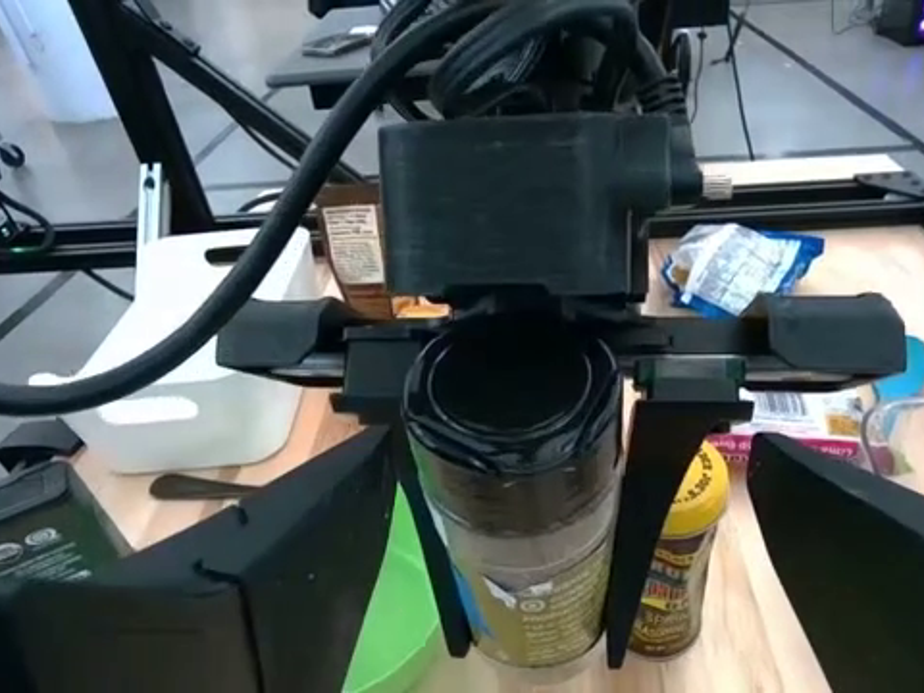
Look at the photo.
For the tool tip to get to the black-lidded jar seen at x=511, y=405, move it 1.2 centimetres to the left, 0.2 centimetres up and 1.6 centimetres forward.
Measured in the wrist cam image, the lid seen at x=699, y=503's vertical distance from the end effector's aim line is 8.3 centimetres down.
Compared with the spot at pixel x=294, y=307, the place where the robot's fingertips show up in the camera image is lower.
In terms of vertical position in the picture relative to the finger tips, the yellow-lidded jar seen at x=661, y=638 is further down.
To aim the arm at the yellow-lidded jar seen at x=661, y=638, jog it 5.5 centimetres to the right and 17.1 centimetres down.
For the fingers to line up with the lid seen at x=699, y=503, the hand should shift 5.8 centimetres to the right.
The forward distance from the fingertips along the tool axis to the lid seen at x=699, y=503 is 10.7 centimetres.
